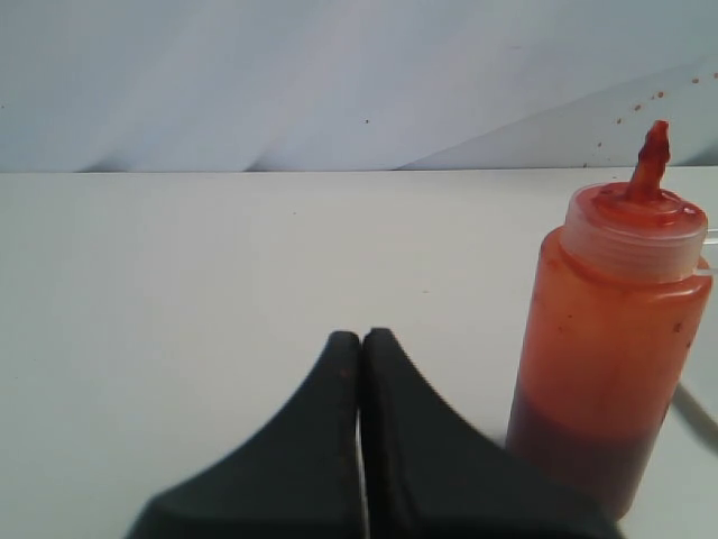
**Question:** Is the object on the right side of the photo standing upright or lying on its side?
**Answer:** Standing upright

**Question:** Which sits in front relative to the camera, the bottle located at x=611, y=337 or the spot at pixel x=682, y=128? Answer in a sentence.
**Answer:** Looking at the bottle located at x=611, y=337 and the spot at pixel x=682, y=128, the camera sits closer to the bottle located at x=611, y=337.

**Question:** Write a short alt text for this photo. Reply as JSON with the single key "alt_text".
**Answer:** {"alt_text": "A red squeeze bottle on a white surface, with dark gripper fingers in the foreground"}

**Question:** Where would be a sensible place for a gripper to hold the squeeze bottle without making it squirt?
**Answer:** Gently around its body

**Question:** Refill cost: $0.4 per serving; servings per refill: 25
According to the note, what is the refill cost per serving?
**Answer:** The refill cost is $0.4 per serving.

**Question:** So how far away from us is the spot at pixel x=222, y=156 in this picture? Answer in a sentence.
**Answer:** Along the camera's viewing axis, the spot at pixel x=222, y=156 is 68.1 centimeters out.

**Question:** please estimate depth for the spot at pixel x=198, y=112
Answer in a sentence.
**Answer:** From where the picture was taken, the spot at pixel x=198, y=112 is about 64.9 centimeters away.

